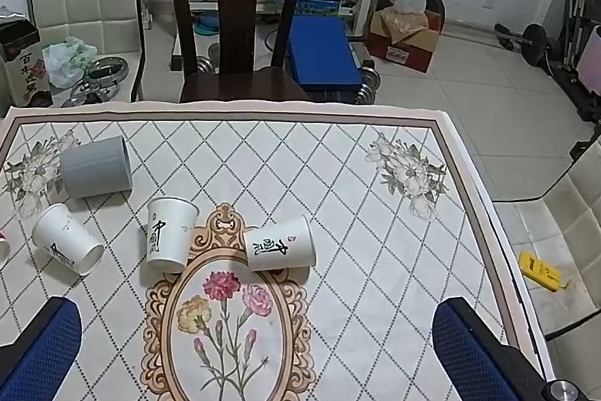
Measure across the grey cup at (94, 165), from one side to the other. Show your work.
Actual size ≈ 7.9 cm
Opposite edges: (91, 142), (99, 194)
Apparent size = √((99 − 91)² + (194 − 142)²) = 53 px
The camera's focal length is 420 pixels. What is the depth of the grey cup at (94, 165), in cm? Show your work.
Distance = focal length × actual size / apparent size = 420 × 7.9 / 53 = 62.6 cm
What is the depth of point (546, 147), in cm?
190.9
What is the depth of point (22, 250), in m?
0.566
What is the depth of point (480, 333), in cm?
9.1
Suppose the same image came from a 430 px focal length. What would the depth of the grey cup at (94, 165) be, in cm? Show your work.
Distance = focal length × actual size / apparent size = 430 × 7.9 / 53 = 64.1 cm
